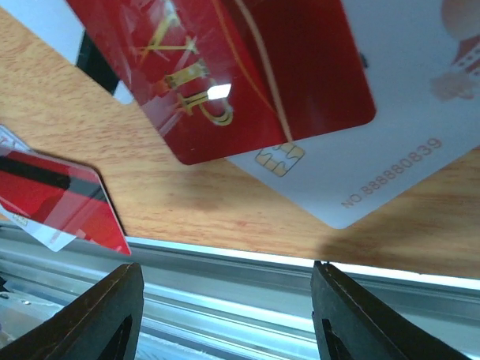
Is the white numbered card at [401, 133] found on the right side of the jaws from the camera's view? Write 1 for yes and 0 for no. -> 1
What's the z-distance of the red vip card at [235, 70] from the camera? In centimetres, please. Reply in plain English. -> The depth is 6.5 centimeters.
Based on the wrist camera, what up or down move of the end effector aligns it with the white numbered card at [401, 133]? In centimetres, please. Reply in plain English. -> 5.2 centimeters up in the wrist view.
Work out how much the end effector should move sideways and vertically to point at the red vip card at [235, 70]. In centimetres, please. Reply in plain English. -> It needs 0.2 centimeters to the right and 6.2 centimeters up.
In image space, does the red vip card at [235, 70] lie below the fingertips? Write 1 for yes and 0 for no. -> 0.
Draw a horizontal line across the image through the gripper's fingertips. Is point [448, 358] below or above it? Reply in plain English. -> In the image, point [448, 358] is below the gripper's fingertips.
